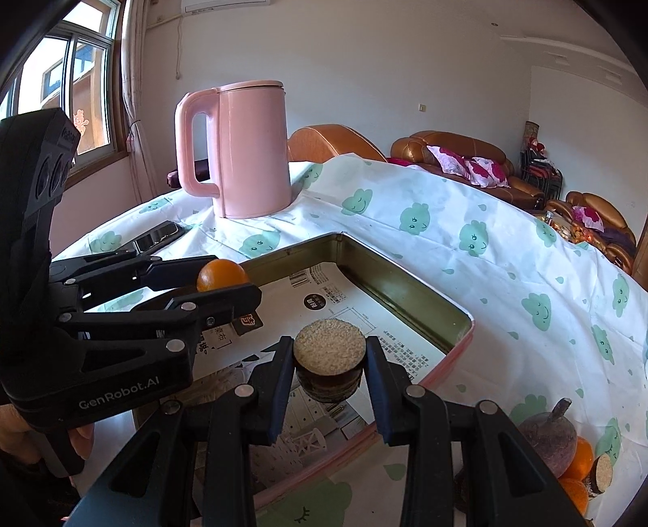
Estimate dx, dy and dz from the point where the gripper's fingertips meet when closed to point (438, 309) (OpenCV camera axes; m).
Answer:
(0.078, -0.015, 0.035)

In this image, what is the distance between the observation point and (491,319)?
0.646 ft

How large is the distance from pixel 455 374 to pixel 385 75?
2.790m

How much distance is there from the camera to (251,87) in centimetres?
25.3

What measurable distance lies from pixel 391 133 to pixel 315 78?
1.009 m

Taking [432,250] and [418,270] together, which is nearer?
[418,270]

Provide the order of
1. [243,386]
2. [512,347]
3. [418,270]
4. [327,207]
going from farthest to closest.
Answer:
[327,207]
[418,270]
[512,347]
[243,386]

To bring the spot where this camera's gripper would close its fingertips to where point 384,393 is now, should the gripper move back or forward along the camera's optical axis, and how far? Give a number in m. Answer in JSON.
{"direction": "back", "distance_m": 0.052}

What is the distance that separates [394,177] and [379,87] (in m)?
2.408

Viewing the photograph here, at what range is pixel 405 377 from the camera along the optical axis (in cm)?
8.6

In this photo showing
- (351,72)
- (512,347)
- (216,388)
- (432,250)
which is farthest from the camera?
(351,72)

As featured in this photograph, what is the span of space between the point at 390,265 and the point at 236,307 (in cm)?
12.0

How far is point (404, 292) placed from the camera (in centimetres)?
19.0

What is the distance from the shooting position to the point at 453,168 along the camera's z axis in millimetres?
1911

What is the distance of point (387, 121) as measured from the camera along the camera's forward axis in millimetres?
2187

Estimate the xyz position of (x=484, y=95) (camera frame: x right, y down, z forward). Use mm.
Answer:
(2129, -2493, 2157)

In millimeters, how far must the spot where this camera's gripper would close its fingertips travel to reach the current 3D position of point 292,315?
78

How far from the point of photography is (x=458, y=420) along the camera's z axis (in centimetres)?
6.3

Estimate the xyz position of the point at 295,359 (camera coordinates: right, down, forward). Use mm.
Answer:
(-14, 36, 106)

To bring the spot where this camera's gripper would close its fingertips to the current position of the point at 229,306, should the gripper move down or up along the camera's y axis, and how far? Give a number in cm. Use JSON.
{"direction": "up", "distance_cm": 2.3}

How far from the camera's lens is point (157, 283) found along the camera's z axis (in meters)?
0.127

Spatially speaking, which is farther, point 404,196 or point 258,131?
point 404,196

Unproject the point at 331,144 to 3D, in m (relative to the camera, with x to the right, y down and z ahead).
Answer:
(0.022, -0.696, 1.153)

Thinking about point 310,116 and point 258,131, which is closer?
point 258,131

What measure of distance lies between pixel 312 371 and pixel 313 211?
28.2cm

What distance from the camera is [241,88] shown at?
0.249 m

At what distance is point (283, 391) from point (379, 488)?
0.280 feet
